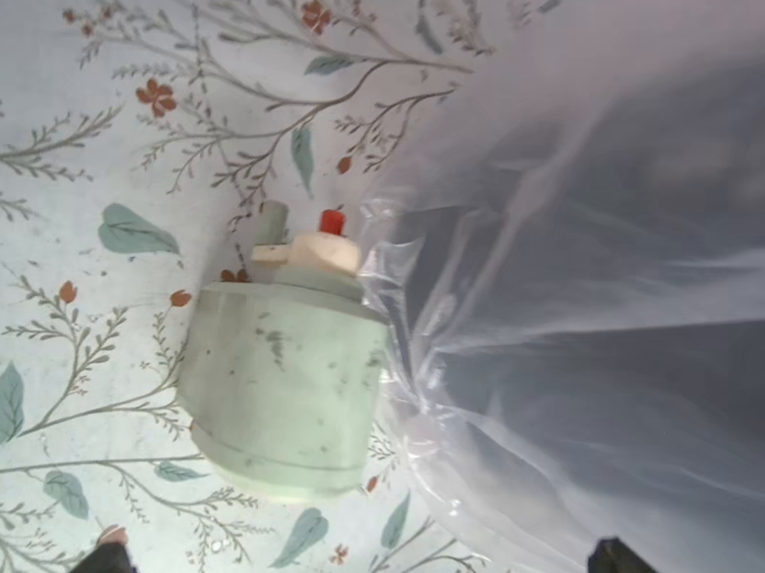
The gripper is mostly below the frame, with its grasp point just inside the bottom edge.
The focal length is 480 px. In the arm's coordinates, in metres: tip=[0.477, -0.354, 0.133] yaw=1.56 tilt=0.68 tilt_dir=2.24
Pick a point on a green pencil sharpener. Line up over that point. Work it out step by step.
Green pencil sharpener: at (284, 382)
Where the gripper would land: (278, 469)
Offset right in the picture ≈ 0.005 m
Offset up in the picture ≈ 0.022 m
Picture right, in the arm's axes = (cos(yaw), sin(yaw)) = (cos(1.56), sin(1.56)) = (0.011, 1.000)
Picture up, in the arm's axes = (-sin(yaw), cos(yaw)) = (-1.000, 0.011)
Move = offset right × picture right + offset up × picture up = 0.005 × (0.011, 1.000) + 0.022 × (-1.000, 0.011) = (-0.022, 0.005) m
Goal = tip + move = (0.477, -0.354) + (-0.022, 0.005) = (0.455, -0.349) m
Length of the move = √((-0.022)² + 0.005²) = 0.023 m
Lined up to begin with (within 0.02 m)? 0.023 ≥ 0.02, so no
